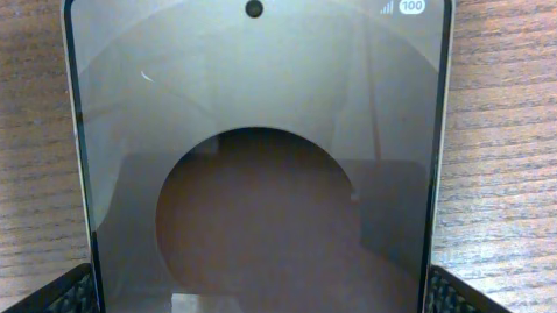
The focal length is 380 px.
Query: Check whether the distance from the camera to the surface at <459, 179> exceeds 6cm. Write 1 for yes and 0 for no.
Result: 1
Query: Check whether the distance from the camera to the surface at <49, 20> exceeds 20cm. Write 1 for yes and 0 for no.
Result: 0
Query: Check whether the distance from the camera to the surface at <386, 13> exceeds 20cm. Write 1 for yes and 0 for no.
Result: 0
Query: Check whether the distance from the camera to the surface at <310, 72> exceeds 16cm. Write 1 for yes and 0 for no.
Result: 0
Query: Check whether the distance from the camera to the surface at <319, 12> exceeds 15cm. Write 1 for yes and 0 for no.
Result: 0
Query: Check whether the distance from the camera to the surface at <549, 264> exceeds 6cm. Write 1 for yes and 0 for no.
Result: 1
